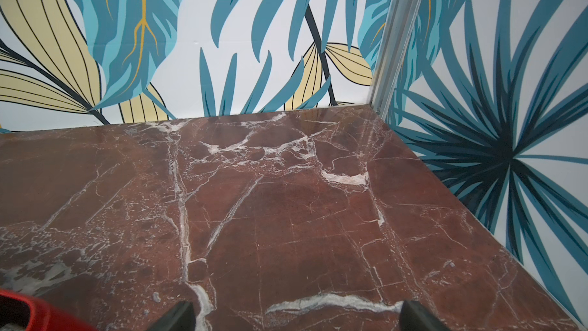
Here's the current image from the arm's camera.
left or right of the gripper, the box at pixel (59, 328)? left
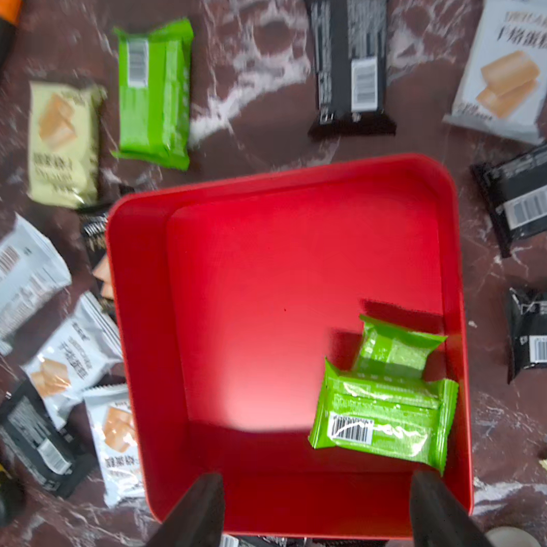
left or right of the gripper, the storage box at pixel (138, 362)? left
